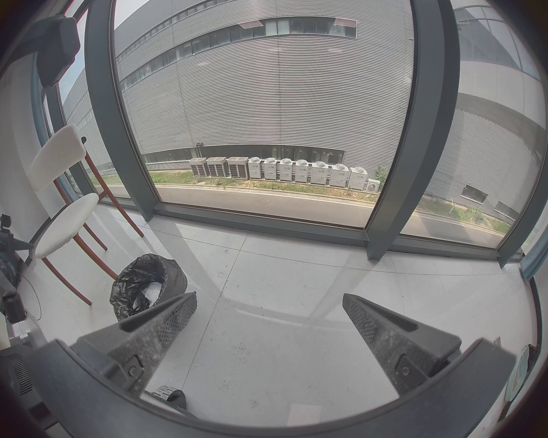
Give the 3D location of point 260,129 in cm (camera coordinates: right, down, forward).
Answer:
(-5.5, -36.2, 57.3)

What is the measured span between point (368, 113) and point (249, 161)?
525 millimetres

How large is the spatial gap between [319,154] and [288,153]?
125 millimetres

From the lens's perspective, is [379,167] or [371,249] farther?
[371,249]

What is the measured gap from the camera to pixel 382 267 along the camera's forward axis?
64.8cm

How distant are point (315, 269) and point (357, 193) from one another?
0.399m

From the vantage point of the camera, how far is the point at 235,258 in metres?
0.720

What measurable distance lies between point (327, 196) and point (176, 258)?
0.836m

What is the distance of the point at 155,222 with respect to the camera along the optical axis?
3.068ft

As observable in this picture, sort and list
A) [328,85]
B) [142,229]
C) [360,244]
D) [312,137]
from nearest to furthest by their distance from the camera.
[328,85], [312,137], [360,244], [142,229]

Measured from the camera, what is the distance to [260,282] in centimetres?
63.0

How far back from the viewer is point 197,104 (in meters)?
0.533

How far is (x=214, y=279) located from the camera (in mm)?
635

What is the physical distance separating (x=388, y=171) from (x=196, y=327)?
0.997 meters

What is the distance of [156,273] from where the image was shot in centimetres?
44.5

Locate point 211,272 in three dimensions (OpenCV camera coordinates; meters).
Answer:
(-0.292, 0.248, 0.666)

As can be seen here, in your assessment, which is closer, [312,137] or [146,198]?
[312,137]

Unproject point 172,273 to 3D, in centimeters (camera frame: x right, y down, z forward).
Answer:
(-32.7, 17.7, 42.5)

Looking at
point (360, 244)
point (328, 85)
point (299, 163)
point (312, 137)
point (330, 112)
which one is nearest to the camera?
point (328, 85)

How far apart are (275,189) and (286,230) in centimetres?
21.9

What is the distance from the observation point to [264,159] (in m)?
0.656

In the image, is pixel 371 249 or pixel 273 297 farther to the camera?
pixel 371 249

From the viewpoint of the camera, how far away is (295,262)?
2.307 feet
